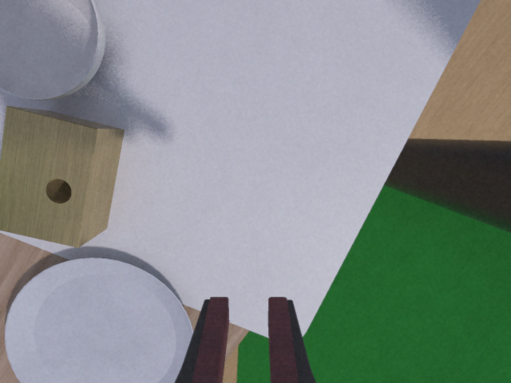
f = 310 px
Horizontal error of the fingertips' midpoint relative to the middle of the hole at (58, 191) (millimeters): 119
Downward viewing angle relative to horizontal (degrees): 80
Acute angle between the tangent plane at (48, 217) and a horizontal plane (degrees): 0
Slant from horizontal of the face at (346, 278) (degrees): 90
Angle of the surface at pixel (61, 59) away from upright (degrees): 90
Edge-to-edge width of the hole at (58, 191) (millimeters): 15
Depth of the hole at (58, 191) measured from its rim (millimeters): 24
